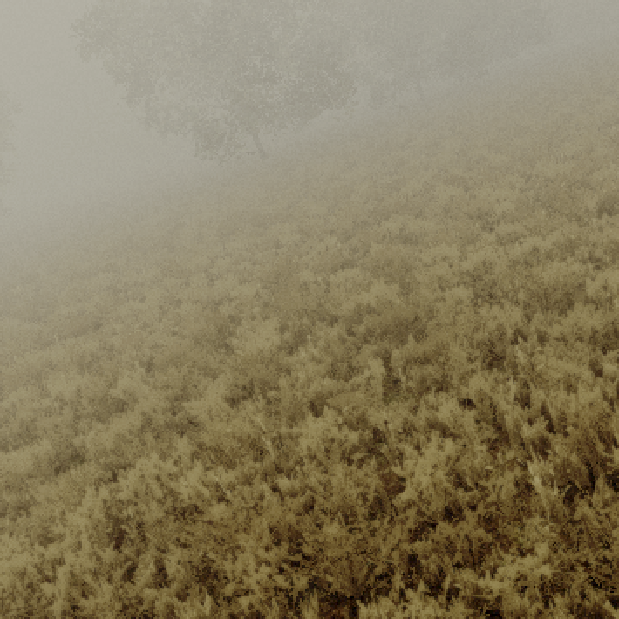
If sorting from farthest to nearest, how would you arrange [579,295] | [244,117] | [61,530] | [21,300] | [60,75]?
[60,75] > [244,117] > [21,300] > [579,295] > [61,530]

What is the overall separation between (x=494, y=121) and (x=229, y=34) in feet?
53.4

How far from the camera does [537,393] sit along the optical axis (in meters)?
5.14

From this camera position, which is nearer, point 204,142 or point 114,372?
point 114,372

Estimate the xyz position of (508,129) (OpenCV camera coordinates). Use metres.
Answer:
(6.49, -5.89, 17.81)

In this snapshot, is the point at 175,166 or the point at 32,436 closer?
the point at 32,436

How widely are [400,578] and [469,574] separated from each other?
0.47 metres

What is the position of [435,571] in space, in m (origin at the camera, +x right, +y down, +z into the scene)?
(0.90, 1.85, 4.02)

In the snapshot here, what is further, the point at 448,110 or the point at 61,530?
the point at 448,110

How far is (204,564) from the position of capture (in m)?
4.47

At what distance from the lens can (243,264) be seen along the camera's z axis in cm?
1262

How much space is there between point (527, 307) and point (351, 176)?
12.8 m

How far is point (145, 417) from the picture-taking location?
23.4ft

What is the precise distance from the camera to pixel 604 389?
16.4 ft

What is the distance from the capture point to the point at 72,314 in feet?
39.7

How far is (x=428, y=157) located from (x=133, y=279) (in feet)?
35.8

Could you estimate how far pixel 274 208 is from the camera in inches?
685

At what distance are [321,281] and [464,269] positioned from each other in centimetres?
285

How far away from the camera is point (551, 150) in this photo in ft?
47.3

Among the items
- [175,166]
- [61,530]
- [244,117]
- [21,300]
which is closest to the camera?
[61,530]

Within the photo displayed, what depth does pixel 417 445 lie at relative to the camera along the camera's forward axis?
5.33 m
